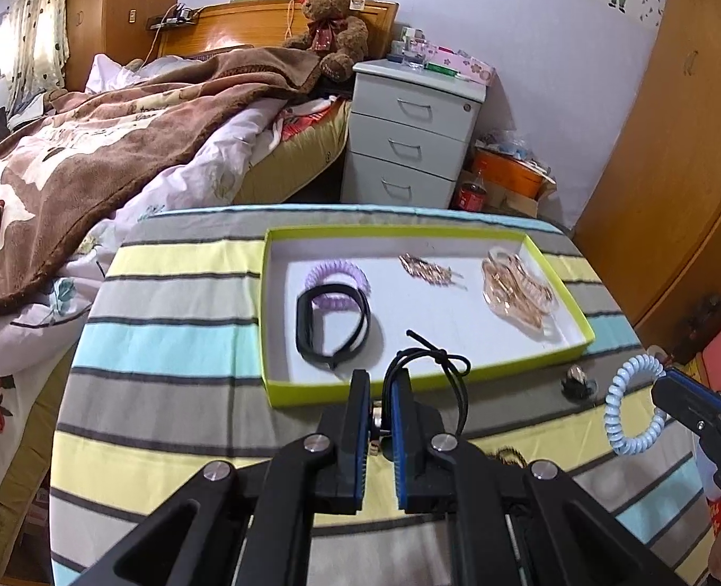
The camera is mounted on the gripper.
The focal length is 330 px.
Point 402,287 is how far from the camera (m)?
0.287 m
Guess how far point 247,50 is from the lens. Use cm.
82.6 cm
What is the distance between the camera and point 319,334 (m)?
0.243 m
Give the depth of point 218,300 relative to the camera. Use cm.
25.4 cm
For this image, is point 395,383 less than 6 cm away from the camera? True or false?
false
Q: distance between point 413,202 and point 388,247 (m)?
0.824 m
